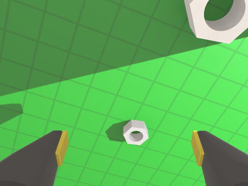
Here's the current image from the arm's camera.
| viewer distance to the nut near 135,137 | 0.23 m. |
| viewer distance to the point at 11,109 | 0.22 m. |
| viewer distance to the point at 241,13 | 0.16 m. |
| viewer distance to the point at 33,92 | 0.21 m. |
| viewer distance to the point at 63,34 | 0.18 m. |
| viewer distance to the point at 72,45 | 0.19 m. |
